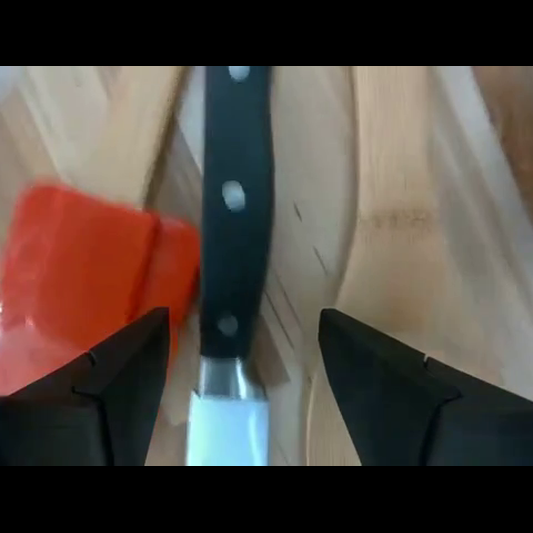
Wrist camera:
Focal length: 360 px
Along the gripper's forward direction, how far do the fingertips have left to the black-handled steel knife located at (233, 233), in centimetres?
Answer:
1.4 centimetres
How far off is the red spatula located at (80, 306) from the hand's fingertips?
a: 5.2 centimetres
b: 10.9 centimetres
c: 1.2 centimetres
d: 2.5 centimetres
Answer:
a
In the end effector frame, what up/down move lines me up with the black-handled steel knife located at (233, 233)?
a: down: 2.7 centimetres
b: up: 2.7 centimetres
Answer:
b
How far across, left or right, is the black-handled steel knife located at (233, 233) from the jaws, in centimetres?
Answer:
Left: 0.5 centimetres
